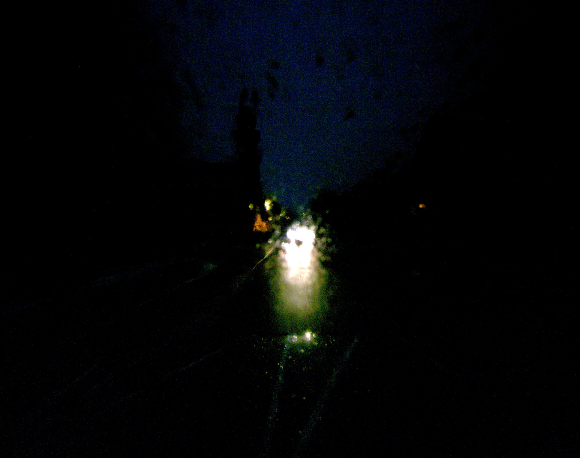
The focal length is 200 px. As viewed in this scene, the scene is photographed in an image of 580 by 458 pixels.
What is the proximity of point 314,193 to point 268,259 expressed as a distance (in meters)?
57.3

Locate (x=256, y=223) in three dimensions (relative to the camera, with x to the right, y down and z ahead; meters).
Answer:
(-6.43, -1.52, 37.55)

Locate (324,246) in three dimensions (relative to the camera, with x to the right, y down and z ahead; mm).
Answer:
(2921, 1298, 17709)

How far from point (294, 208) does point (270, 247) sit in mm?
18232

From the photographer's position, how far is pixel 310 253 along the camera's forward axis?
13.4 metres

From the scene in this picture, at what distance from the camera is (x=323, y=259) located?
10.8 metres

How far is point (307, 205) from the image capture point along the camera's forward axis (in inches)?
2625

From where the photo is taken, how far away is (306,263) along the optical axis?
31.8ft

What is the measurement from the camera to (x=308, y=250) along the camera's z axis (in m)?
15.1

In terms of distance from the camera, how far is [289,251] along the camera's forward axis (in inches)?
575

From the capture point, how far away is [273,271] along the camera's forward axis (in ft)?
26.3

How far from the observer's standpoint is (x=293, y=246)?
17960 millimetres

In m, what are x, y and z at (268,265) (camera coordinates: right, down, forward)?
(-1.05, 1.58, 9.53)

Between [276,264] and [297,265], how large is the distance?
3.59 feet

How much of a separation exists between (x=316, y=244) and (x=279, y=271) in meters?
12.6

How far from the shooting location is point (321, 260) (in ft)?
34.0
